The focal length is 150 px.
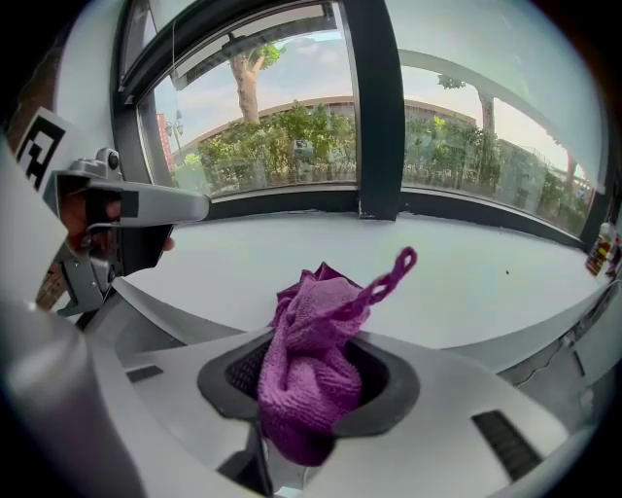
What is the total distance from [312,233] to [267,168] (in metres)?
0.280

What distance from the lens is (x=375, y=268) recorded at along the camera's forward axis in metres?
0.176

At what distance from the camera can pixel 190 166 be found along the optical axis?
1.360 ft

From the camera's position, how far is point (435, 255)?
18.0cm

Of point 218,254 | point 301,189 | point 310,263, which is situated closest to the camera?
point 310,263

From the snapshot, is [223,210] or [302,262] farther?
[223,210]

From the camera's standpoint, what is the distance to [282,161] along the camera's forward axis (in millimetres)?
371

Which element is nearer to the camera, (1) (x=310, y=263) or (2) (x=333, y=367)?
(2) (x=333, y=367)

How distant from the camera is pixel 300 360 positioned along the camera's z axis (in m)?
0.075

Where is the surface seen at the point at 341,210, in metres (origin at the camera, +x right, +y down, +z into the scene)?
(0.070, -0.096, 0.327)

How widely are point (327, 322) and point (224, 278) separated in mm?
175

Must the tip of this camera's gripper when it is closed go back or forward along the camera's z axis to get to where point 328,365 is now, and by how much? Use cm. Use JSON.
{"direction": "back", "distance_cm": 3.5}

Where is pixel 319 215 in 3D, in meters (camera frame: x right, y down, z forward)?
(0.018, -0.084, 0.325)

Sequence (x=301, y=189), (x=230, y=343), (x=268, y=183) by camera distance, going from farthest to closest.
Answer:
(x=268, y=183) → (x=301, y=189) → (x=230, y=343)

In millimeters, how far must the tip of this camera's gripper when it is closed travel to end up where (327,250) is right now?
128

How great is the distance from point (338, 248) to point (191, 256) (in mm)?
288

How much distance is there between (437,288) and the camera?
0.137 m

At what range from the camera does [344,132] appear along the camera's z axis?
29.9cm

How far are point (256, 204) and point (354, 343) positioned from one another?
376mm

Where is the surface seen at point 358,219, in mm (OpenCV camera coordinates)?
(97, -68, 291)

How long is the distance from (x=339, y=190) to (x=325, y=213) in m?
0.062

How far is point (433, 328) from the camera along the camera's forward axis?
104 millimetres

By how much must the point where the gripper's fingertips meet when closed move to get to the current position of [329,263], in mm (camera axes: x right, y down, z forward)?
(32, -39, 88)

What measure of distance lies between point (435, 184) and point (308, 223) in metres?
0.361

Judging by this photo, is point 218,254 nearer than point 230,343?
No

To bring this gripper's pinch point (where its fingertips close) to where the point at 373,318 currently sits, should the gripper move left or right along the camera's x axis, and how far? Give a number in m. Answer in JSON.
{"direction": "right", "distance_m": 0.065}

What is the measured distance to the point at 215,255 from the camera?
0.243 metres
